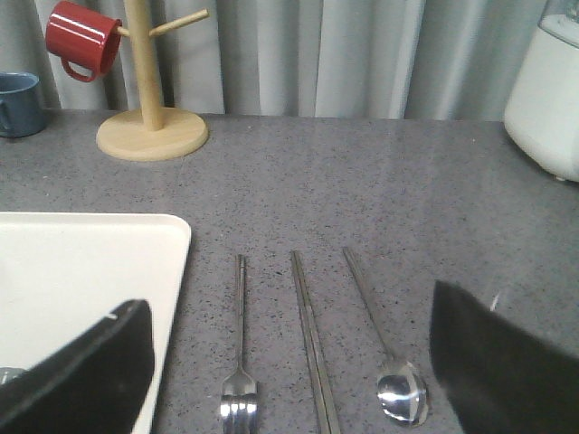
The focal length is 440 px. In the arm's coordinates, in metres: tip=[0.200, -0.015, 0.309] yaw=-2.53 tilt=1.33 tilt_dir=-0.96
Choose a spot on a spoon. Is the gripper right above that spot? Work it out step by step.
Spoon: at (403, 392)
Going straight down, the gripper lands: below the picture
Error right in the picture ≈ 0.079 m
Error up in the picture ≈ 0.112 m
Picture right, in the arm's axes = (cos(yaw), sin(yaw)) = (cos(-2.53), sin(-2.53)) = (-0.819, -0.574)
Picture up, in the arm's axes = (-sin(yaw), cos(yaw)) = (0.574, -0.819)
Move = error right · picture right + error up · picture up = 0.079 · (-0.819, -0.574) + 0.112 · (0.574, -0.819) = (0.000, -0.137) m
Target = tip + move = (0.200, -0.015) + (0.000, -0.137) = (0.200, -0.152) m
Distance to move = √(0.000² + (-0.137)²) = 0.137 m
Lined up (within 0.02 m)? 0.137 ≥ 0.02, so no
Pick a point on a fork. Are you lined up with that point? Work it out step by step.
Fork: at (240, 388)
Going straight down, the gripper lands: below the picture
Error right in the picture ≈ -0.036 m
Error up in the picture ≈ 0.105 m
Picture right, in the arm's axes = (cos(yaw), sin(yaw)) = (cos(-2.53), sin(-2.53)) = (-0.819, -0.574)
Picture up, in the arm's axes = (-sin(yaw), cos(yaw)) = (0.574, -0.819)
Move = error right · picture right + error up · picture up = -0.036 · (-0.819, -0.574) + 0.105 · (0.574, -0.819) = (0.090, -0.065) m
Target = tip + move = (0.200, -0.015) + (0.090, -0.065) = (0.290, -0.080) m
Distance to move = √(0.090² + (-0.065)²) = 0.111 m
Lined up (within 0.02 m)? 0.111 ≥ 0.02, so no
